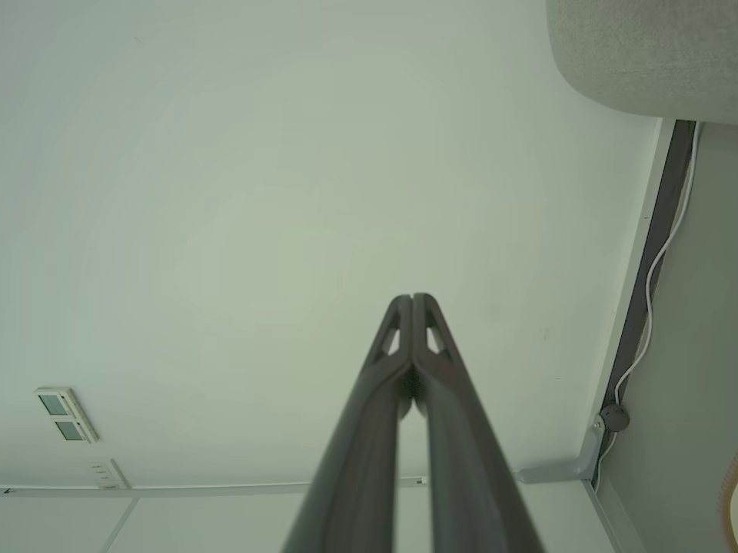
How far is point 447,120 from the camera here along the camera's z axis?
0.542m

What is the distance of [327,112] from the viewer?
53.9cm

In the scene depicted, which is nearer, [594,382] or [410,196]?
[410,196]

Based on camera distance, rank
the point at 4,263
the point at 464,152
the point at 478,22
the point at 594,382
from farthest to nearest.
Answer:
the point at 594,382
the point at 4,263
the point at 464,152
the point at 478,22

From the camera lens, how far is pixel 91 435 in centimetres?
83.8

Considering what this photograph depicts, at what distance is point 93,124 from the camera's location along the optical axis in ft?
1.810

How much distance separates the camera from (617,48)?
9.67 inches

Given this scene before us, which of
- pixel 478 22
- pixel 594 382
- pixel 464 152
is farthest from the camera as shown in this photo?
pixel 594 382

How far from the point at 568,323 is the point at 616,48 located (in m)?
0.553

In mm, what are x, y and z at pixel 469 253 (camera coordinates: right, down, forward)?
(172, -39, 640)

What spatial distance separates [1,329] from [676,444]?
1220 mm

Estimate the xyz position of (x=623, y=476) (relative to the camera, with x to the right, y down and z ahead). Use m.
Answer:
(0.549, 0.434, 0.768)

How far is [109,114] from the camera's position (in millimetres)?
545

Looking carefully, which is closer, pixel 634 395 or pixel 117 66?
pixel 117 66

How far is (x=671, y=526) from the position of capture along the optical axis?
621 millimetres

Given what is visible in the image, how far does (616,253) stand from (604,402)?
0.346 metres

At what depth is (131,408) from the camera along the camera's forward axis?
2.633 ft

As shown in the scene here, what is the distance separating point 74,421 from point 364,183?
0.786 metres

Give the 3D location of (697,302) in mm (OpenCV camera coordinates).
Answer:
(508, 40, 540)

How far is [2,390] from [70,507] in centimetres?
31.8

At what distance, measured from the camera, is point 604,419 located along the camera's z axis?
2.484 ft

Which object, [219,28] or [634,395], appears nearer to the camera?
[219,28]

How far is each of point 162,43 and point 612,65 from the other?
0.525m
